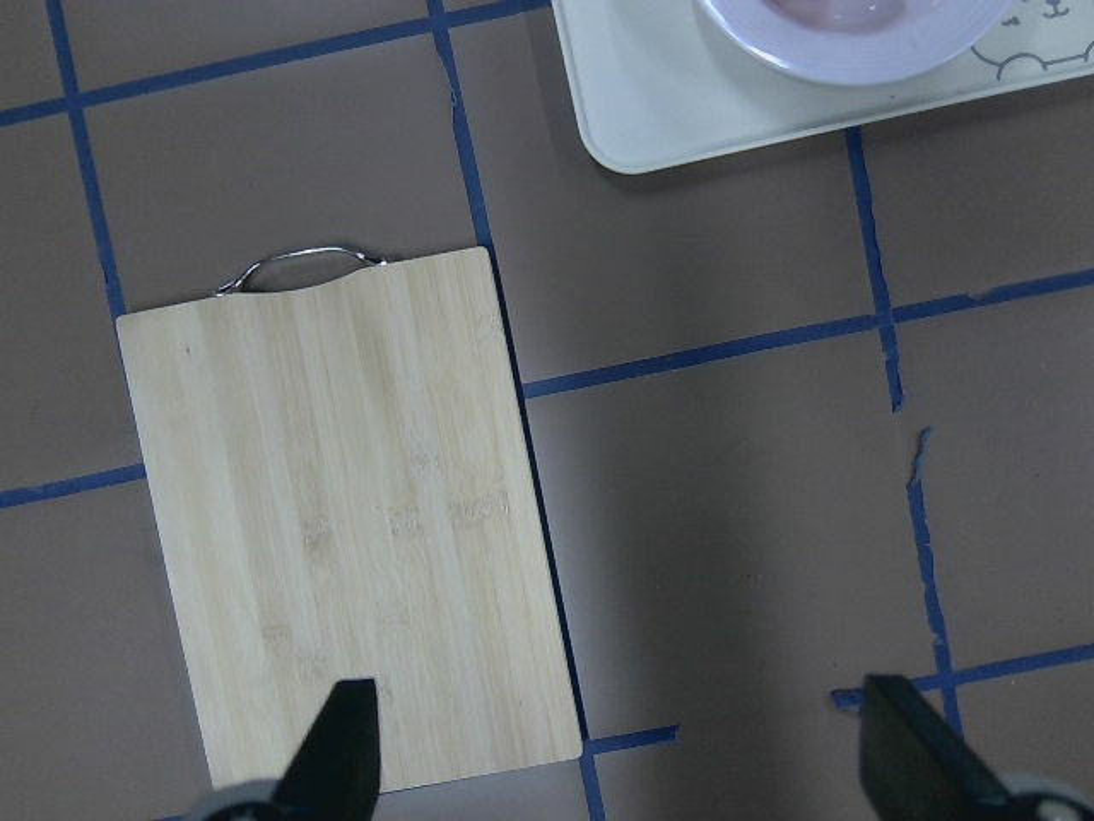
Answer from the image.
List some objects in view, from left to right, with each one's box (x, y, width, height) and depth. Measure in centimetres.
- wooden cutting board: [118, 250, 461, 540]; 50.8 cm
- white tray: [554, 0, 540, 173]; 49.6 cm

